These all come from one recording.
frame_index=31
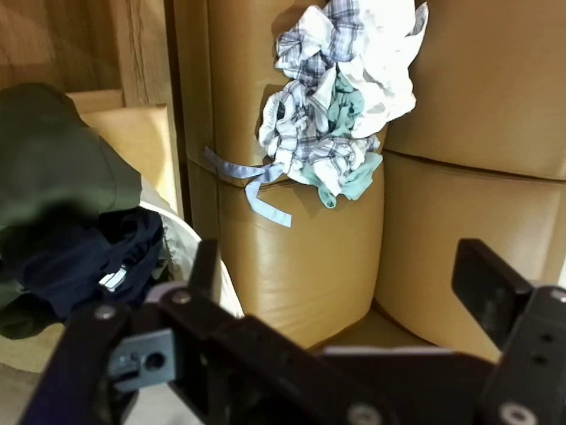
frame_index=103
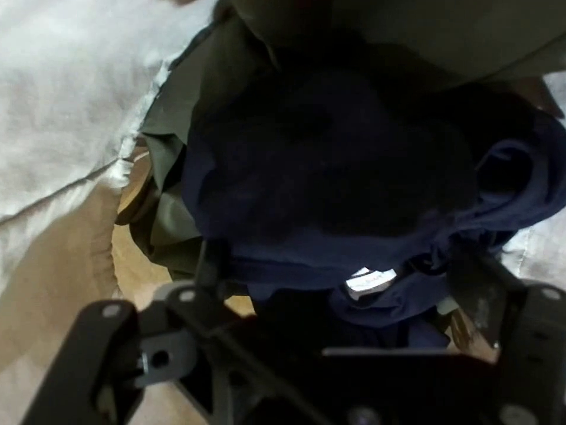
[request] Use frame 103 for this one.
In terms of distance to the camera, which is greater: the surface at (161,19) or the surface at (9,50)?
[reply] the surface at (161,19)
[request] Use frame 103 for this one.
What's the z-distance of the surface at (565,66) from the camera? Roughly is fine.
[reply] 14 centimetres
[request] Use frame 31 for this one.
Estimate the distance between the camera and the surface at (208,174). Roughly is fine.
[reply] 102 centimetres
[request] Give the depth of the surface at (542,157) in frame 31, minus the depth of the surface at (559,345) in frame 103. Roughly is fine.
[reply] 94 centimetres
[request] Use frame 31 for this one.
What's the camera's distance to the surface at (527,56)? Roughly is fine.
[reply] 97 centimetres
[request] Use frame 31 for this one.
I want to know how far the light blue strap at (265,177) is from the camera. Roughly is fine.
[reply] 93 centimetres
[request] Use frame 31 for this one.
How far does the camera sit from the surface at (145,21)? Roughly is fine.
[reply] 103 centimetres
